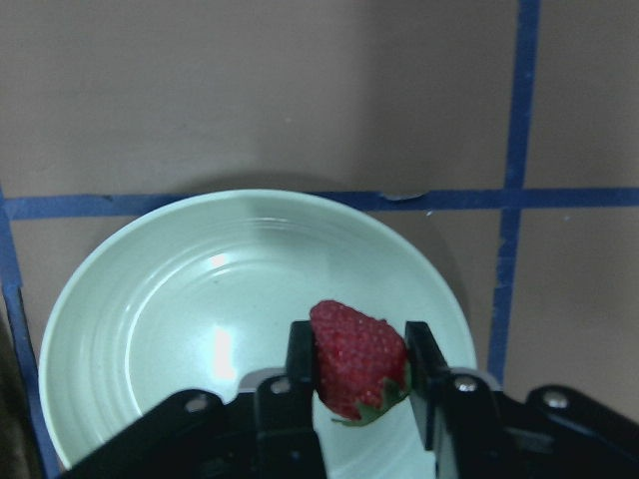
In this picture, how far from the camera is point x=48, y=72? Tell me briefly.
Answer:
Point x=48, y=72 has a depth from the camera of 19.4 centimetres.
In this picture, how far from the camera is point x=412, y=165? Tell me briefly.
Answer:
Point x=412, y=165 has a depth from the camera of 21.5 centimetres.
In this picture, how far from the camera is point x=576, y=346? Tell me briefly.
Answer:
Point x=576, y=346 has a depth from the camera of 24.8 centimetres.
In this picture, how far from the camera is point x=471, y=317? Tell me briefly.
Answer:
Point x=471, y=317 has a depth from the camera of 23.9 centimetres.
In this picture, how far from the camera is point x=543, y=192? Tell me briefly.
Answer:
Point x=543, y=192 has a depth from the camera of 22.3 centimetres.
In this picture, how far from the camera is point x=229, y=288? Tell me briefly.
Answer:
Point x=229, y=288 has a depth from the camera of 21.8 centimetres.
